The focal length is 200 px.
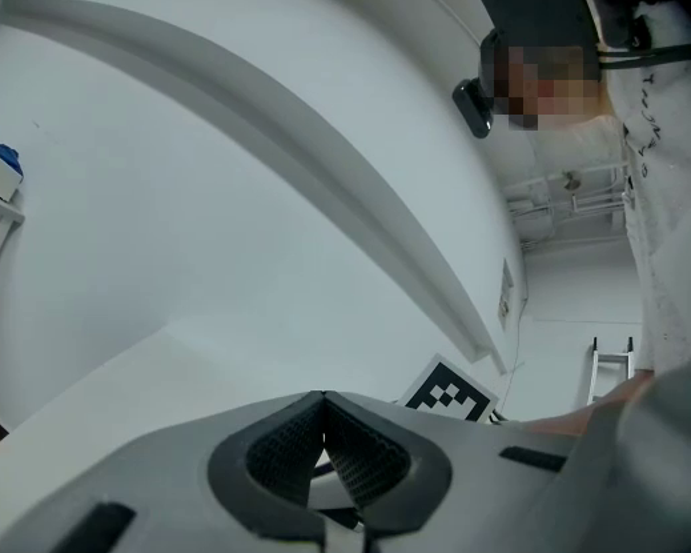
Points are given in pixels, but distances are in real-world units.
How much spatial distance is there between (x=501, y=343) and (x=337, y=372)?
1.56m

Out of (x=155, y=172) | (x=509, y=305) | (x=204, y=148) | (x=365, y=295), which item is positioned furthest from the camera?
(x=509, y=305)

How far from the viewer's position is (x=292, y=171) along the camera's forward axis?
0.64 m

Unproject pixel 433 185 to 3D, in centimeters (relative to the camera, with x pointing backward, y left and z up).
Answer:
(-87.3, -40.8, 41.9)

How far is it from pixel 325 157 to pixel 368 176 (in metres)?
0.17

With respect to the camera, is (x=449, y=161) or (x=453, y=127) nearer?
(x=449, y=161)

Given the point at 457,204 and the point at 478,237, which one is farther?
the point at 478,237

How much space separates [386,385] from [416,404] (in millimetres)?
796

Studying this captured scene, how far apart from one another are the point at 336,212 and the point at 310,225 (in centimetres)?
12.5

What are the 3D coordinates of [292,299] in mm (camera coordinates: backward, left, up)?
(-601, 164, -69)

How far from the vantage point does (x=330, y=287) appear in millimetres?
688

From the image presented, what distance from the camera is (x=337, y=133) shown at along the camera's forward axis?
568 mm

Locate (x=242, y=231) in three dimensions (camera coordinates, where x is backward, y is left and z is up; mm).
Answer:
(-529, 291, 135)

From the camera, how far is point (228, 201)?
50.8 cm

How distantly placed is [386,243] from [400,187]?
9.80 inches

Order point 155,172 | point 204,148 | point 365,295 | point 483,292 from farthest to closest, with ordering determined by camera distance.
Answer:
point 483,292
point 365,295
point 204,148
point 155,172

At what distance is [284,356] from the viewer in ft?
1.85

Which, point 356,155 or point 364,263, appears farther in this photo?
point 364,263

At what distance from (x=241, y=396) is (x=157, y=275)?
1.212ft

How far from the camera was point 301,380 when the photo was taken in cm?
58.9

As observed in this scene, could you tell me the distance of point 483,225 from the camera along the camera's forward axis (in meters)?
1.29

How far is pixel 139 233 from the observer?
14.09 inches

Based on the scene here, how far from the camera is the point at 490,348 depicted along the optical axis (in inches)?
54.05
